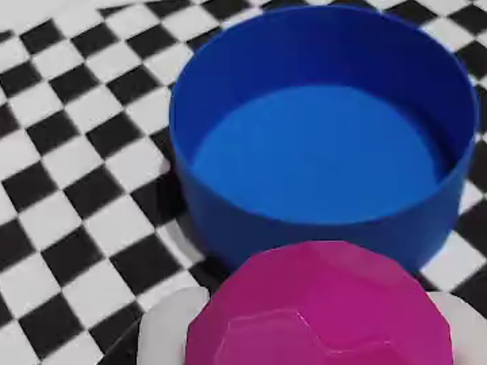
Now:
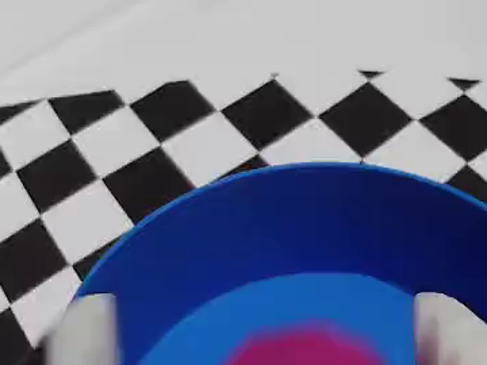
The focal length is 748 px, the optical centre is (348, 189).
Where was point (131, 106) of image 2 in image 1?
[200, 5]
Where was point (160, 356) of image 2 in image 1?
[223, 127]
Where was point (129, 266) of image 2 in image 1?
[214, 58]
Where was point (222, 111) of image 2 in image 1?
[260, 7]
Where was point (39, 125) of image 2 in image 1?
[138, 16]
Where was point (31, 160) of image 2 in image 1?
[135, 34]
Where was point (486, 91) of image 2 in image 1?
out of view
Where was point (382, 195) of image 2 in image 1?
[354, 25]
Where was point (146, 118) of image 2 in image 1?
[210, 11]
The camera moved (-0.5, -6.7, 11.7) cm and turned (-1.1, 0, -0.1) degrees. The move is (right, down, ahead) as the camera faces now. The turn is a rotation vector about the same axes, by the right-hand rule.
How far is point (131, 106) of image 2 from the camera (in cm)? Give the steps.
Match in image 1: (200, 5)
Lens distortion: too large to triangulate
Estimated depth ~ 20.8 cm
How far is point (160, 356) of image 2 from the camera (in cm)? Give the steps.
Match in image 1: (223, 127)
Lens distortion: too large to triangulate
Estimated depth ~ 16.1 cm
